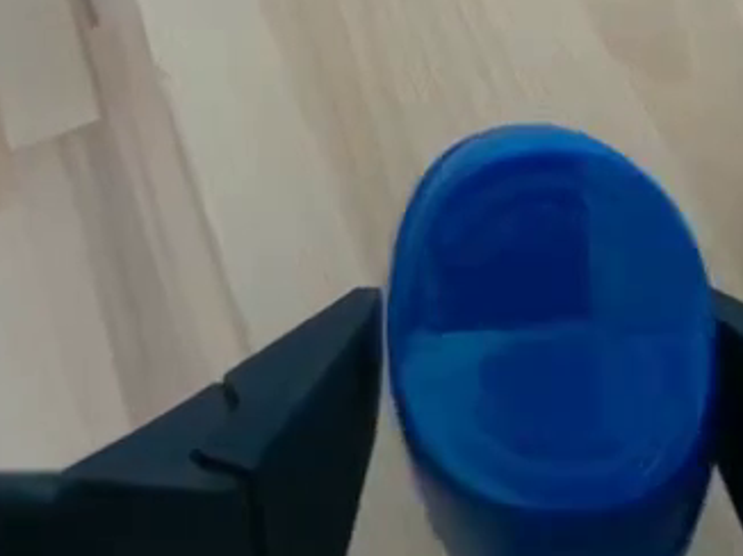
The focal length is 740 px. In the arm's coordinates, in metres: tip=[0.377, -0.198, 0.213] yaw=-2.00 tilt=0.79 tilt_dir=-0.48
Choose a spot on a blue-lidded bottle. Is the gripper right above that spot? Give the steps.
Blue-lidded bottle: at (545, 342)
Where the gripper would land: (543, 314)
Error right in the picture ~ -0.003 m
Error up in the picture ~ -0.009 m
Picture right, in the arm's axes = (cos(yaw), sin(yaw)) = (cos(-2.00), sin(-2.00)) = (-0.416, -0.909)
Picture up, in the arm's axes = (-sin(yaw), cos(yaw)) = (0.909, -0.416)
Move = error right * picture right + error up * picture up = -0.003 * (-0.416, -0.909) + (-0.009) * (0.909, -0.416) = (-0.007, 0.006) m
Target = tip + move = (0.377, -0.198) + (-0.007, 0.006) = (0.370, -0.192) m
Length of the move = sqrt((-0.007)**2 + 0.006**2) = 0.009 m
Lined up (within 0.02 m)? 0.009 < 0.02, so yes
